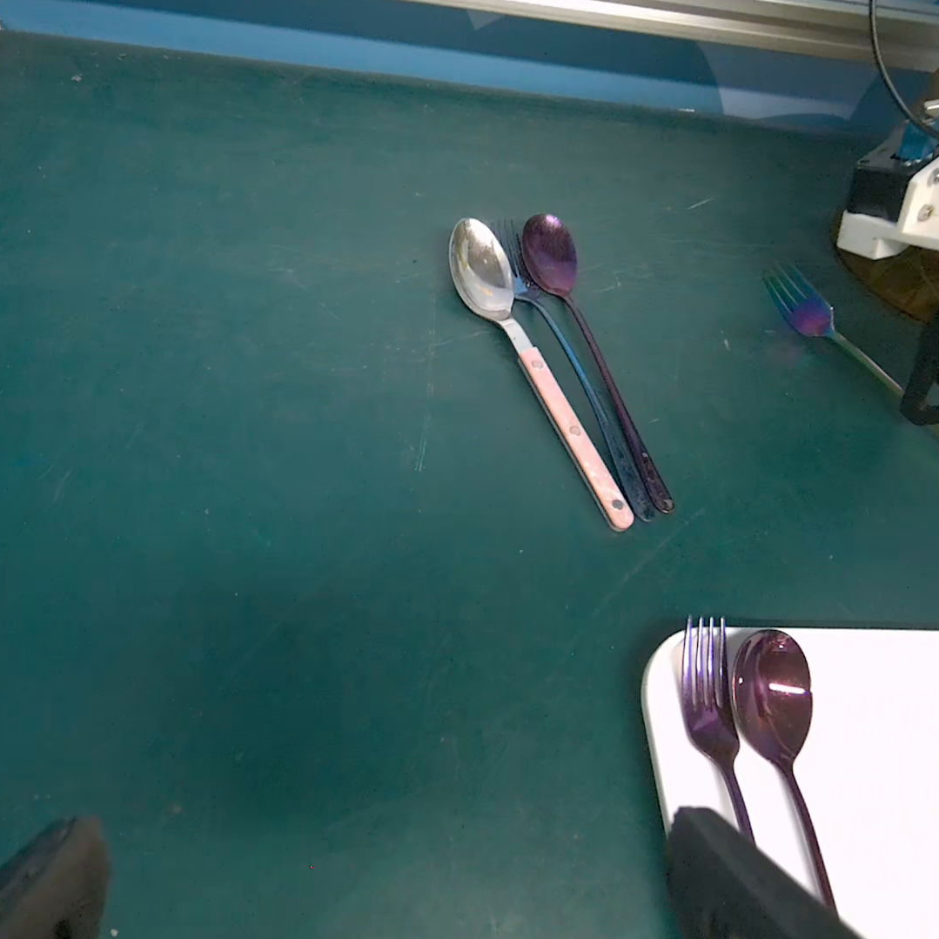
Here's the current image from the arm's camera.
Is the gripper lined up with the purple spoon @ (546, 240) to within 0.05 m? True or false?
false

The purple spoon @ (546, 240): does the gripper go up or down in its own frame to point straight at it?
up

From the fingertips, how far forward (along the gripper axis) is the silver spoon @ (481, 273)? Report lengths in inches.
12.5 in

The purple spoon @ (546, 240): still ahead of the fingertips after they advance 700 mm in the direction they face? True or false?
false

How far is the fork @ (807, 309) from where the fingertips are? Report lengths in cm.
43.6 cm

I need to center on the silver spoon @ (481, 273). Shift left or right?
right

